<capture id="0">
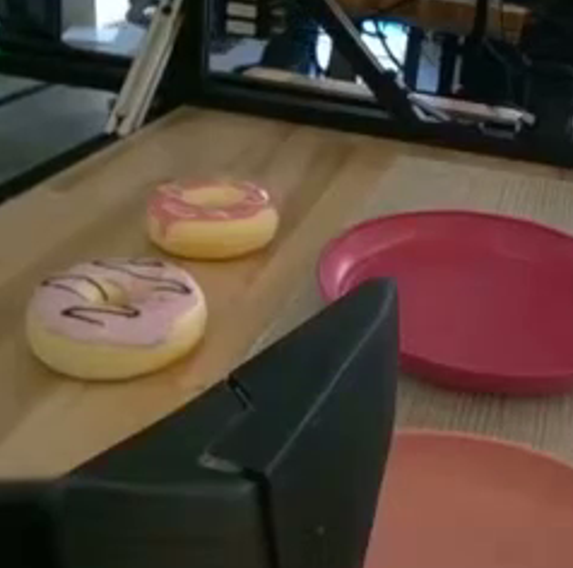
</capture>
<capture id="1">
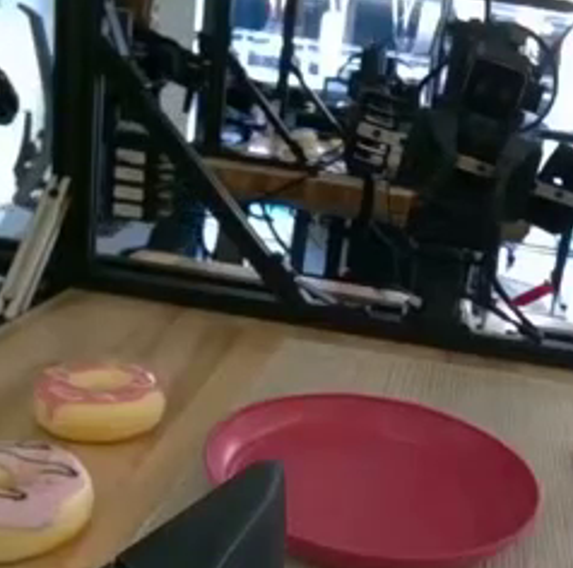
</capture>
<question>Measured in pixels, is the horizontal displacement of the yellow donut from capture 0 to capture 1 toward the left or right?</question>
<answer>left</answer>
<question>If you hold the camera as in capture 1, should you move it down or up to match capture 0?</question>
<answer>down</answer>
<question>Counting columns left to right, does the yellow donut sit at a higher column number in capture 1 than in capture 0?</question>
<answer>no</answer>
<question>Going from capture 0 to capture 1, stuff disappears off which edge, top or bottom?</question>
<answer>bottom</answer>
